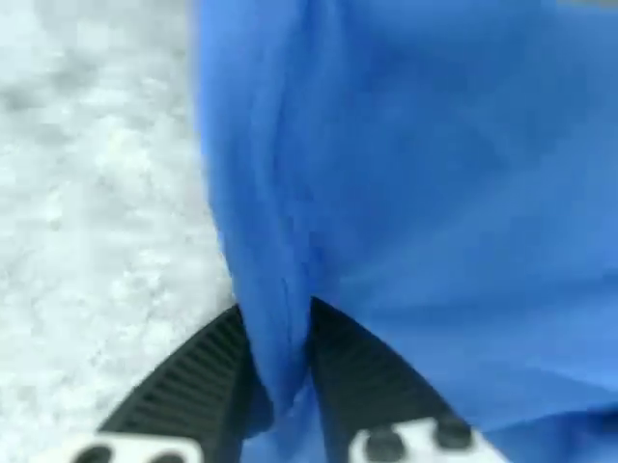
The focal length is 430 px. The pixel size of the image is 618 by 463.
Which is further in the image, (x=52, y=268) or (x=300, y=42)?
(x=52, y=268)

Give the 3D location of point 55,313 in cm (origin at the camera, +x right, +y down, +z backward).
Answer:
(-7.9, 2.5, -13.8)

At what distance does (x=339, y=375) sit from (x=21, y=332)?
0.357 ft

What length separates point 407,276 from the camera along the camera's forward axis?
0.127 metres

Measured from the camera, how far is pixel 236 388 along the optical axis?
3.72 inches

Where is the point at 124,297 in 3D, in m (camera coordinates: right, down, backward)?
(-0.056, 0.020, -0.135)

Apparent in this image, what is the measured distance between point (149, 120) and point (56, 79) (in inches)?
0.85

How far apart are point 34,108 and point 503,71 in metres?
0.109

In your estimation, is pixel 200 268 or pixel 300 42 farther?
pixel 200 268

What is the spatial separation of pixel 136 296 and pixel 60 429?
0.076 metres

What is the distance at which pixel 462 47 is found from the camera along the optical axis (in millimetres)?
95

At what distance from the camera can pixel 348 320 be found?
118 mm

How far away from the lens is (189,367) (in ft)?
0.317

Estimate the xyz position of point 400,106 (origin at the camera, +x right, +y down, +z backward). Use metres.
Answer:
(0.022, -0.030, -0.104)

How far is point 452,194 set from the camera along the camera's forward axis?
0.115m

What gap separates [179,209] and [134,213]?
1.2 cm

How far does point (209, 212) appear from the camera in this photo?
120mm

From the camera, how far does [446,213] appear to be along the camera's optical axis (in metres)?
0.118

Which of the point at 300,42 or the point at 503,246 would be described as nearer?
the point at 300,42

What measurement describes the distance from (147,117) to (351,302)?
0.246 ft

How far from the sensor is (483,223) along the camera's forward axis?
118mm
